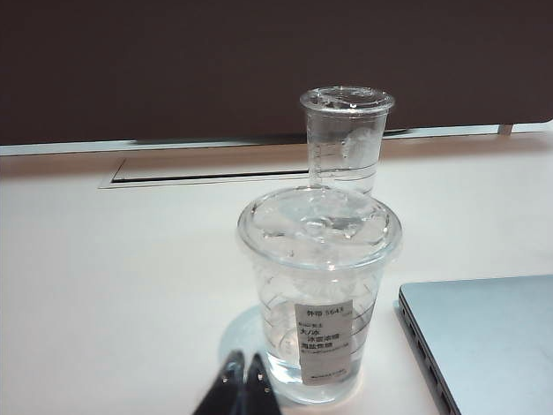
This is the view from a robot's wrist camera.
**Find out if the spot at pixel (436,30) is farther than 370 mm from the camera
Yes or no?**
yes

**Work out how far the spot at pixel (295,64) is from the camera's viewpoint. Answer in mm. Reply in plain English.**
As far as I can tell, the spot at pixel (295,64) is 638 mm from the camera.

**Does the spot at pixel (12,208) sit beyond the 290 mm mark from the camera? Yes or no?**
yes

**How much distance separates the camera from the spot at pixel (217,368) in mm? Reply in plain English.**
The distance from the camera to the spot at pixel (217,368) is 294 mm.

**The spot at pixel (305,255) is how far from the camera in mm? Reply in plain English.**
Relative to the camera, the spot at pixel (305,255) sits at a depth of 203 mm.

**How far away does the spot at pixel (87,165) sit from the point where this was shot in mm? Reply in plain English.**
The range from the camera to the spot at pixel (87,165) is 650 mm.

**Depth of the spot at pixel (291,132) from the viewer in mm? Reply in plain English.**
The estimated depth of the spot at pixel (291,132) from the camera is 702 mm.

